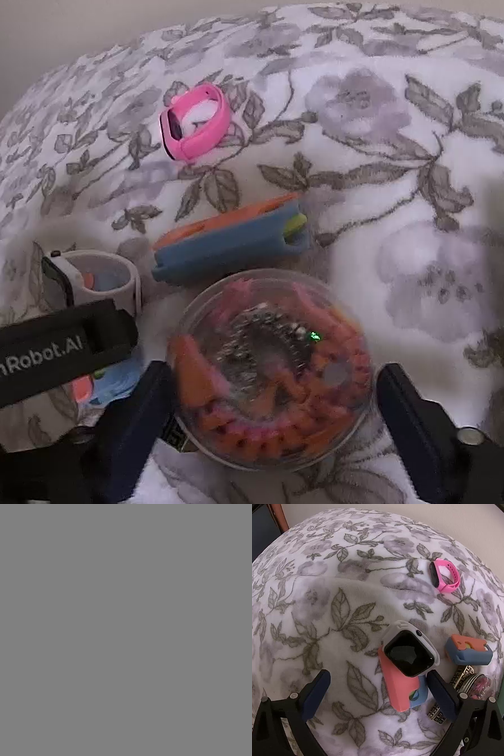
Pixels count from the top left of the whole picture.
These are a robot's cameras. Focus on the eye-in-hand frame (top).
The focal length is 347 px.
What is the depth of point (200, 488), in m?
0.13
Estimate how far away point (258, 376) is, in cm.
10.7
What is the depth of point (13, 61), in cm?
56.0
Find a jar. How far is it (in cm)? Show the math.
Location: (273, 372)
Edges: (177, 389), (367, 352)
Size in pixels = √((367 − 177)² + (389 − 352)²) = 194 px
True size ≈ 6.4 cm
Depth = focal length × true size ÷ size in pixels = 347 × 6.4 ÷ 194 = 11.4 cm
